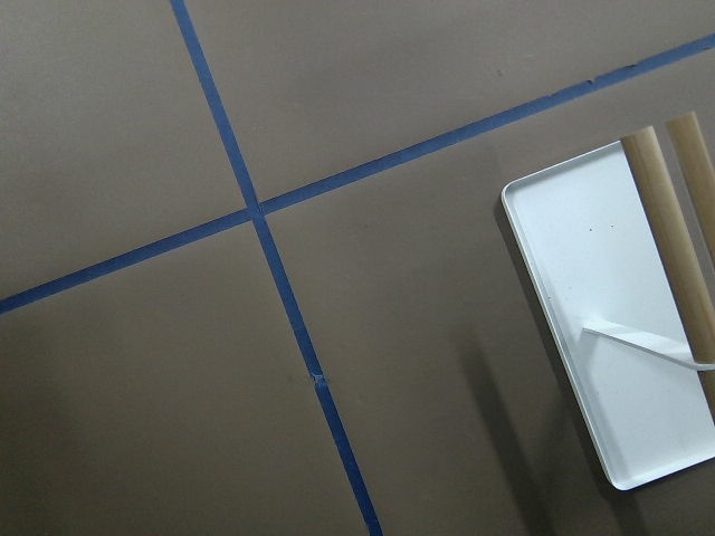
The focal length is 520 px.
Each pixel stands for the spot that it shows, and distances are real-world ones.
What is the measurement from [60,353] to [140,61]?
227 millimetres

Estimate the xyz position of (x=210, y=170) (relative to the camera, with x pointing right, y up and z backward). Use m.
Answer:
(-0.110, 0.075, -0.388)

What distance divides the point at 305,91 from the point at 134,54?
0.430 feet

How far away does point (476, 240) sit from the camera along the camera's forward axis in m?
0.39

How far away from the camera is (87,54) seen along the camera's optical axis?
38.8cm

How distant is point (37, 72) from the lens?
38.9cm

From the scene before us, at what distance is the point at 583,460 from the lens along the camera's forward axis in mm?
387

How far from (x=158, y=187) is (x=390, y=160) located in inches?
6.88

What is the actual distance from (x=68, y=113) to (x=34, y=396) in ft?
0.71

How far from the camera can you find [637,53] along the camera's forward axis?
383mm

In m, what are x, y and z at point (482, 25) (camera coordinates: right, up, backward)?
(0.092, 0.182, -0.384)

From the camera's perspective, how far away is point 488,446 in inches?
15.26

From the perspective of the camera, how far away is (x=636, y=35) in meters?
0.38

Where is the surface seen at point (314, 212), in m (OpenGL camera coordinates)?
(-0.032, 0.044, -0.388)

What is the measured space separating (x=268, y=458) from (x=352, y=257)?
0.536 feet

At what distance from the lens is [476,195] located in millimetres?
386

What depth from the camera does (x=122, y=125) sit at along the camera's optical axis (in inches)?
15.31

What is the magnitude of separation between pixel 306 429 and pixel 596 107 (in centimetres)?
32.2
